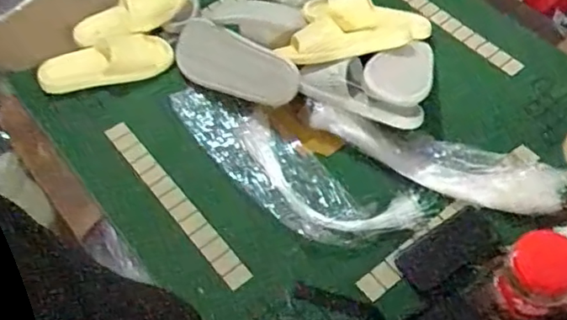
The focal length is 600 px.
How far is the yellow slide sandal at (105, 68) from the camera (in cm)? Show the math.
Edge pixels: (36, 74), (173, 50)
Real span across the view ≈ 26.0 cm
Apparent span = √((173 − 36)² + (74 − 50)²) = 139 px
Distance from the camera = focal length × real span / apparent span = 600 × 26.0 / 139 = 112.2 cm
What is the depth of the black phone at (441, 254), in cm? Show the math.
Edge pixels: (405, 278), (491, 224)
Real span across the view ≈ 15.7 cm
Apparent span = √((491 − 405)² + (278 − 224)²) = 102 px
Distance from the camera = focal length × real span / apparent span = 600 × 15.7 / 102 = 92.4 cm
